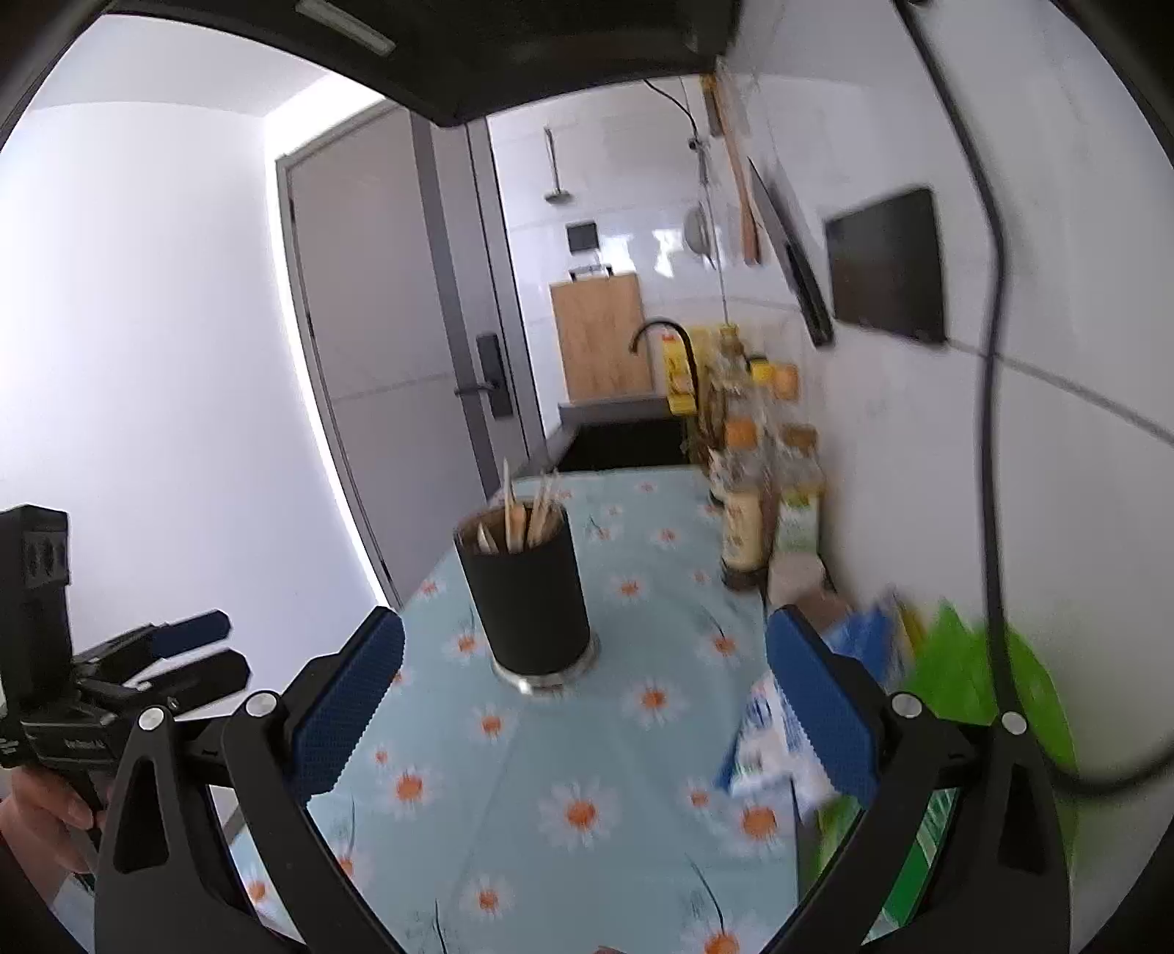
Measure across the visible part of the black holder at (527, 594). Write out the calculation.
True size ≈ 10.0 cm
Edge pixels: (476, 607), (580, 585)
Size in the image = √((580 - 476)² + (607 - 585)²) = 106 px
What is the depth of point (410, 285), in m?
1.340
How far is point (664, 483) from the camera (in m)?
0.840
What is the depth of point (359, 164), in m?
1.156
